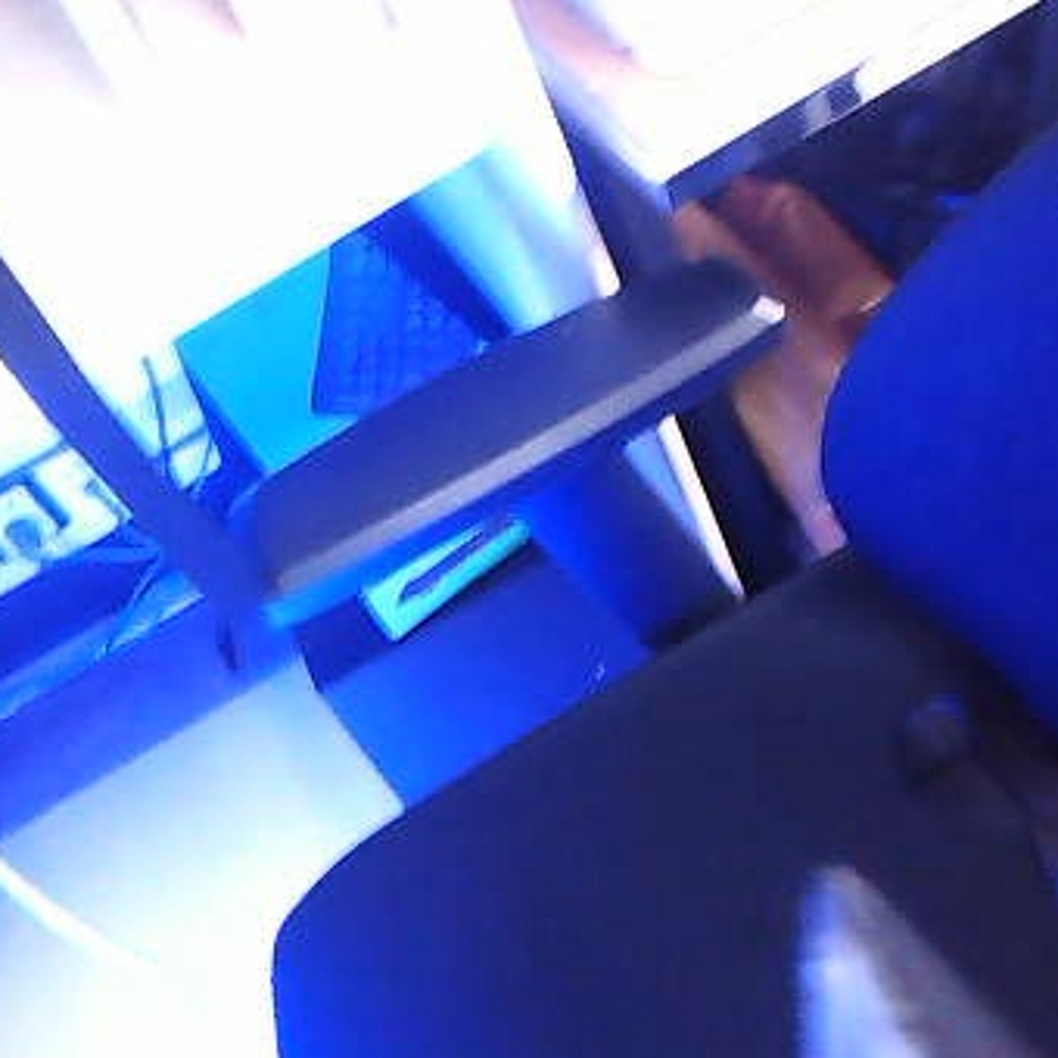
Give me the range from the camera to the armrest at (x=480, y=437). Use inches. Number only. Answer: 23.7
